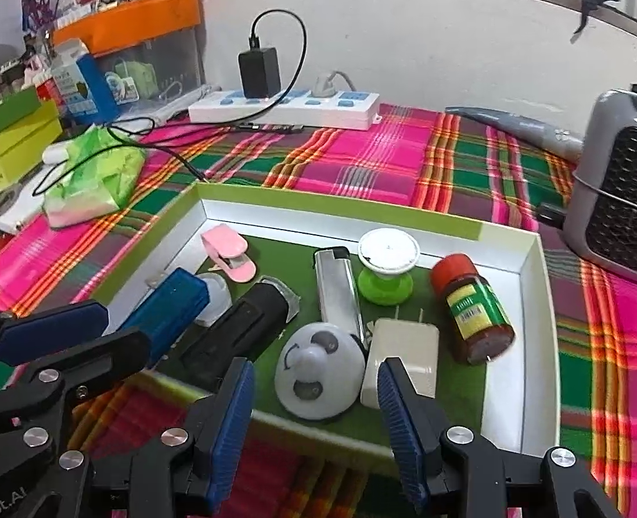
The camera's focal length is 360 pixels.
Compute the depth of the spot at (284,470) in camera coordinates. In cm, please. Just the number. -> 13.9
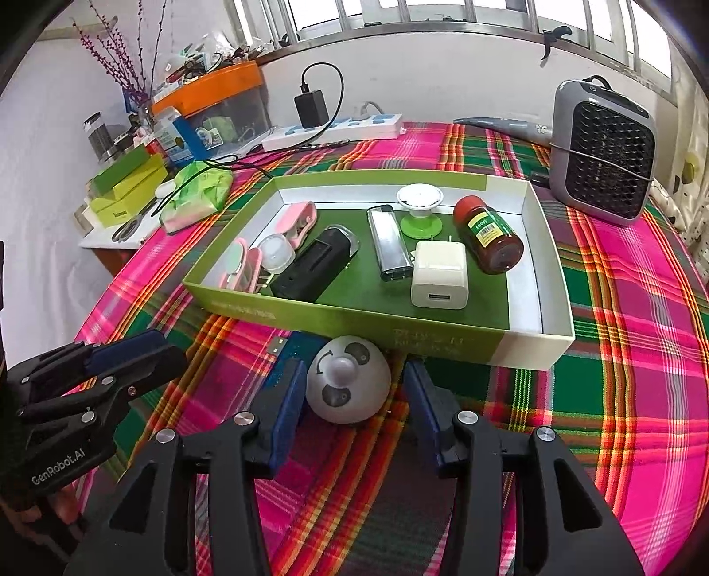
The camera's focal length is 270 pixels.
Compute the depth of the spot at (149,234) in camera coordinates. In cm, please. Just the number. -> 36.3
